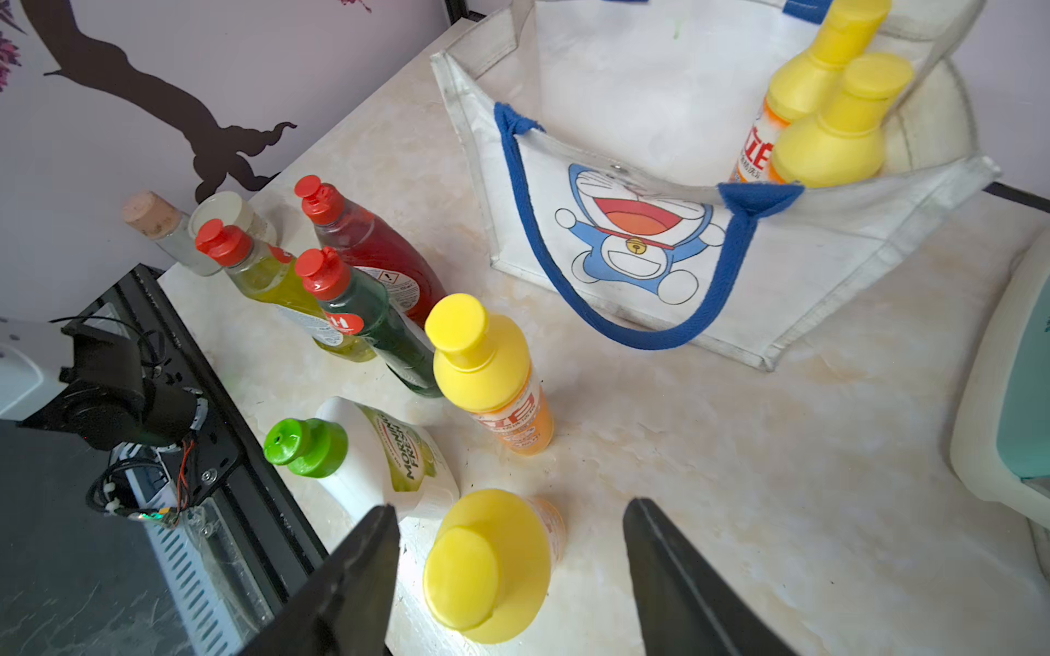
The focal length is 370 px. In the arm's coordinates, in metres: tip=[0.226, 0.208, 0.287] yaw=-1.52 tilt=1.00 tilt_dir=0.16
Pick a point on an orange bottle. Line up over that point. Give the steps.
Orange bottle: pixel (512, 532)
Where the gripper would land: (543, 533)
Error right in the picture ≈ -0.012 m
Error up in the picture ≈ 0.001 m
Picture right, in the arm's axes = (cos(yaw), sin(yaw)) = (cos(-1.52), sin(-1.52)) = (0.051, -0.999)
Picture up, in the arm's axes = (-sin(yaw), cos(yaw)) = (0.999, 0.051)
Move = error right × picture right + error up × picture up = -0.012 × (0.051, -0.999) + 0.001 × (0.999, 0.051) = (0.000, 0.012) m
New position = tip + move = (0.226, 0.208) + (0.000, 0.012) = (0.226, 0.220) m
Length of the move = √(0.000² + 0.012²) = 0.012 m
Already lined up (within 0.02 m)? 0.012 < 0.02, so yes
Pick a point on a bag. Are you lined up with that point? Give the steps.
Bag: pixel (784, 294)
Where the gripper would land: (543, 533)
Error right in the picture ≈ 0.184 m
Error up in the picture ≈ 0.155 m
Picture right, in the arm's axes = (cos(yaw), sin(yaw)) = (cos(-1.52), sin(-1.52)) = (0.051, -0.999)
Picture up, in the arm's axes = (-sin(yaw), cos(yaw)) = (0.999, 0.051)
Move = error right × picture right + error up × picture up = 0.184 × (0.051, -0.999) + 0.155 × (0.999, 0.051) = (0.164, -0.176) m
New position = tip + move = (0.226, 0.208) + (0.164, -0.176) = (0.390, 0.032) m
Length of the move = √(0.164² + (-0.176)²) = 0.241 m
Lined up (within 0.02 m)? 0.241 ≥ 0.02, so no
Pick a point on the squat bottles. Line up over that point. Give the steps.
Squat bottles: pixel (363, 319)
Where the gripper would land: (543, 533)
Error right in the picture ≈ -0.135 m
Error up in the picture ≈ 0.131 m
Picture right, in the arm's axes = (cos(yaw), sin(yaw)) = (cos(-1.52), sin(-1.52)) = (0.051, -0.999)
Picture up, in the arm's axes = (-sin(yaw), cos(yaw)) = (0.999, 0.051)
Move = error right × picture right + error up × picture up = -0.135 × (0.051, -0.999) + 0.131 × (0.999, 0.051) = (0.124, 0.142) m
New position = tip + move = (0.226, 0.208) + (0.124, 0.142) = (0.350, 0.350) m
Length of the move = √(0.124² + 0.142²) = 0.189 m
Already lined up (within 0.02 m)? 0.189 ≥ 0.02, so no
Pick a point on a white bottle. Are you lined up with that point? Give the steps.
White bottle: pixel (392, 454)
Where the gripper would land: (543, 533)
Error right in the picture ≈ -0.116 m
Error up in the picture ≈ 0.048 m
Picture right, in the arm's axes = (cos(yaw), sin(yaw)) = (cos(-1.52), sin(-1.52)) = (0.051, -0.999)
Picture up, in the arm's axes = (-sin(yaw), cos(yaw)) = (0.999, 0.051)
Move = error right × picture right + error up × picture up = -0.116 × (0.051, -0.999) + 0.048 × (0.999, 0.051) = (0.042, 0.118) m
New position = tip + move = (0.226, 0.208) + (0.042, 0.118) = (0.268, 0.326) m
Length of the move = √(0.042² + 0.118²) = 0.125 m
Lined up (within 0.02 m)? 0.125 ≥ 0.02, so no
